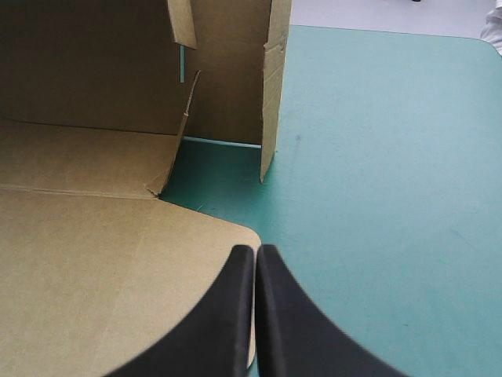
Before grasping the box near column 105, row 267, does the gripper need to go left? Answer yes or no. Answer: yes
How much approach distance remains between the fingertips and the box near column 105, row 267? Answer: 15.0 cm in the pointing direction.
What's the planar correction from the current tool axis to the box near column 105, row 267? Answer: It's 11.3 cm left and 10.2 cm down in the gripper's frame.
